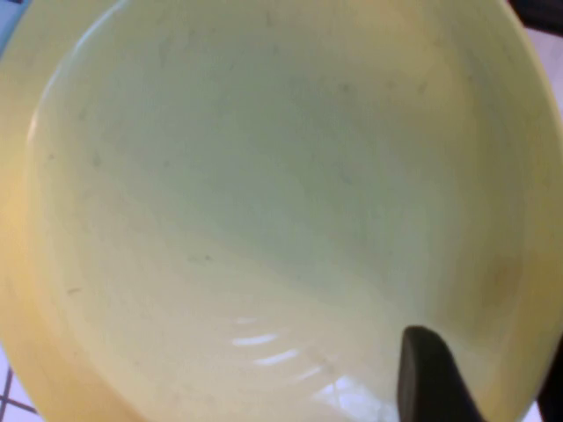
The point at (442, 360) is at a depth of 0.096 m.
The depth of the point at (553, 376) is 0.110 m.
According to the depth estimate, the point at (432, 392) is 0.085 m from the camera.
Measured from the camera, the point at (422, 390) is 0.086 m away.
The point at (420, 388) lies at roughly 0.087 m from the camera.
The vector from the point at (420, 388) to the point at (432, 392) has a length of 0.002 m.
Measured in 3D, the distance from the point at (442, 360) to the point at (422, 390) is 0.012 m.
